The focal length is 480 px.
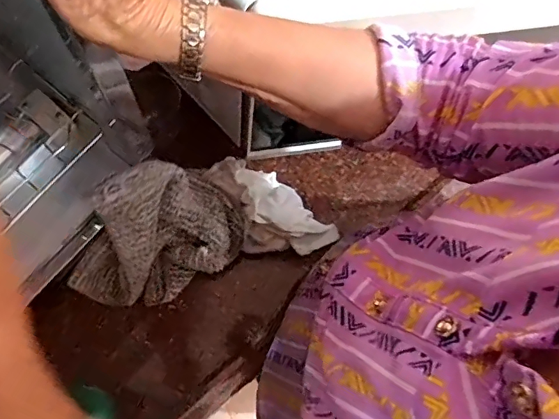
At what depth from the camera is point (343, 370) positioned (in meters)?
0.307

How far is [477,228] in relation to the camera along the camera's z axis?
28.3 centimetres

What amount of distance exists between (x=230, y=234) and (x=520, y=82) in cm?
31.6

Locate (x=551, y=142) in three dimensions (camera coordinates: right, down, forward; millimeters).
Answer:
(145, -36, 265)

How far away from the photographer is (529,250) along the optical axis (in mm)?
236

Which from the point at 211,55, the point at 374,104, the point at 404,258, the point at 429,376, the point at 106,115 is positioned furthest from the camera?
the point at 106,115

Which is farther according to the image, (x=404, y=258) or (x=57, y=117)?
(x=57, y=117)

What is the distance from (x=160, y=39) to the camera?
25.9 centimetres

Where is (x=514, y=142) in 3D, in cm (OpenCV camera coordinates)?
(13.4, -3.8, 28.2)

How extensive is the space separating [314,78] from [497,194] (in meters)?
0.128

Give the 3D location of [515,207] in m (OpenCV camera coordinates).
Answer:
(0.128, -0.001, 0.269)

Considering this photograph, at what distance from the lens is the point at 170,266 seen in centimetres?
53.7

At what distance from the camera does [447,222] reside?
310 mm

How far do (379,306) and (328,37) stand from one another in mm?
183

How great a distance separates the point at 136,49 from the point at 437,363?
22.8cm

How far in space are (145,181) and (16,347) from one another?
0.292 m

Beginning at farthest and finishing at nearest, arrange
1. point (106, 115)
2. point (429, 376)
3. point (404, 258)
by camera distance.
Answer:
point (106, 115), point (404, 258), point (429, 376)

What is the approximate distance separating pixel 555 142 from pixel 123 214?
368mm

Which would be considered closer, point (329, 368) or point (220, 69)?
point (220, 69)

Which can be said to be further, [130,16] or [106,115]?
[106,115]

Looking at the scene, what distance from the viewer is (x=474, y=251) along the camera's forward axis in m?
0.273

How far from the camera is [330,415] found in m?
0.306

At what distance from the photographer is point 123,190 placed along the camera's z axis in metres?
0.457
